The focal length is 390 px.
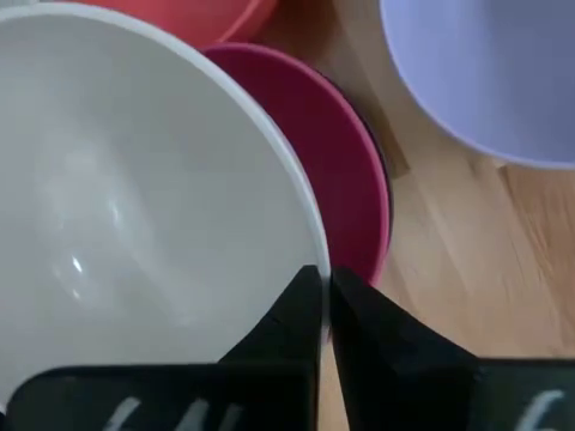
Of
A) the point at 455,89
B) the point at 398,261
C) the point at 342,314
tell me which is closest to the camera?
the point at 342,314

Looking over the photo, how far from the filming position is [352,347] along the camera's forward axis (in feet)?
0.250

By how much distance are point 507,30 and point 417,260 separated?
14.1cm

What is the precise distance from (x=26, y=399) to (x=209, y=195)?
105mm

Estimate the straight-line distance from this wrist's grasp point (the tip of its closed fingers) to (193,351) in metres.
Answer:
0.068

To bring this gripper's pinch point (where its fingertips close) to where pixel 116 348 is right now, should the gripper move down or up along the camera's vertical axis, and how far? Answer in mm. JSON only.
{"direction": "down", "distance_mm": 33}

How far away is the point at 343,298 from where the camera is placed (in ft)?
0.274

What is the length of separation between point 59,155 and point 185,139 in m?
0.049

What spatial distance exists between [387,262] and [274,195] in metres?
0.158

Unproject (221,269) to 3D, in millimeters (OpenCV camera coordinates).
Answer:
(-25, 20, 144)

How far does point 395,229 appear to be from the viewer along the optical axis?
25.1 cm

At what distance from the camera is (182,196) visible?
0.142 m

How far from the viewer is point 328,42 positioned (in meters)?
0.239

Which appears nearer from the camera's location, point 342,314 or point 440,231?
point 342,314

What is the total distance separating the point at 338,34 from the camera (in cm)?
23.7

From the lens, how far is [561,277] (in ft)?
0.740

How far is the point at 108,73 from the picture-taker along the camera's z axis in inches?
4.61

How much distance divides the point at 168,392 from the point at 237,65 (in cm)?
16.9

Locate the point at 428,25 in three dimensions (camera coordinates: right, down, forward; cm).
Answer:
(7.0, -9.5, 19.2)

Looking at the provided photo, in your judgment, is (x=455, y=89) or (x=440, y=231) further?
(x=440, y=231)

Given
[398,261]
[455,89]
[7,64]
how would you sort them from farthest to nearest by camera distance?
1. [398,261]
2. [455,89]
3. [7,64]

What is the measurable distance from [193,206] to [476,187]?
0.172m

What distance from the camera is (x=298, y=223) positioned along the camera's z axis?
0.118 m

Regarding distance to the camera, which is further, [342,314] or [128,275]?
[128,275]

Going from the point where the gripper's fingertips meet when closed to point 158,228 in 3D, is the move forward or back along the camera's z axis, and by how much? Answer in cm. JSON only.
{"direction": "forward", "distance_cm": 4.0}

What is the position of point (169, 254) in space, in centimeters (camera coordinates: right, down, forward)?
(-4.5, 1.5, 15.0)

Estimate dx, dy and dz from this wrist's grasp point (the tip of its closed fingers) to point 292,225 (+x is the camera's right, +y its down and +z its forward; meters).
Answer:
(-0.010, -0.016, 0.011)
